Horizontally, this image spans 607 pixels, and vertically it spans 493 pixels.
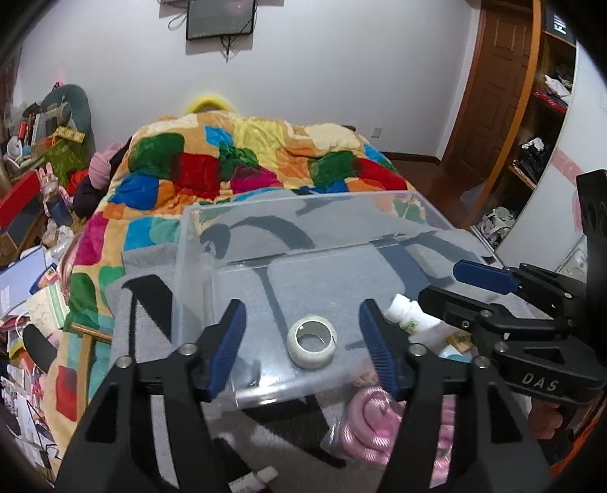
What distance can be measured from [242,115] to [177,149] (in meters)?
1.080

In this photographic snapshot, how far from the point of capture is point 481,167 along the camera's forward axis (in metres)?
1.563

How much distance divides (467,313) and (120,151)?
2.942ft

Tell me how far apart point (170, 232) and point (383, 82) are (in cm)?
183.1

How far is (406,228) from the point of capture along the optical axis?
0.946 feet

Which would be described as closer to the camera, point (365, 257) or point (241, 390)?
point (241, 390)

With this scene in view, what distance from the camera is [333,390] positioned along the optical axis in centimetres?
15.6

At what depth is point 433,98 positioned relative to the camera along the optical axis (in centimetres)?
159.3

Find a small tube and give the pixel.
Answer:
[252,479]

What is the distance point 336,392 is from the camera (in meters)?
0.155

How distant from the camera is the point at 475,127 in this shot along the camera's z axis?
1.496 metres

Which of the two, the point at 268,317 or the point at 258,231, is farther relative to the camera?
the point at 258,231

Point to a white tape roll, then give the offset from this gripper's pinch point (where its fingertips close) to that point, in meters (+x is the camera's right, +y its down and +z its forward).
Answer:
(312,342), offset (0.007, 0.043, 0.043)

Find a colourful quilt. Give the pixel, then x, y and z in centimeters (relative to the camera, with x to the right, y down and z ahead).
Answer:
[235, 159], at (-19.5, -24.6, 62.2)

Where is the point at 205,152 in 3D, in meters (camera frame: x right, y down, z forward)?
(-0.261, -0.247, 0.548)

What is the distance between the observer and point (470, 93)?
1401mm

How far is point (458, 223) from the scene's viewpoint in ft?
4.628

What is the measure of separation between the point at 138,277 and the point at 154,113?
1491 mm

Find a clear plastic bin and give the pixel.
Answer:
[243, 216]

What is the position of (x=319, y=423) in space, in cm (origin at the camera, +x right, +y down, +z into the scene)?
(1.2, 13.2, 13.6)

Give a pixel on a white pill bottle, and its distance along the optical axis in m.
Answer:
(412,315), 0.181 m

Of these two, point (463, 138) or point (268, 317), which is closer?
point (268, 317)
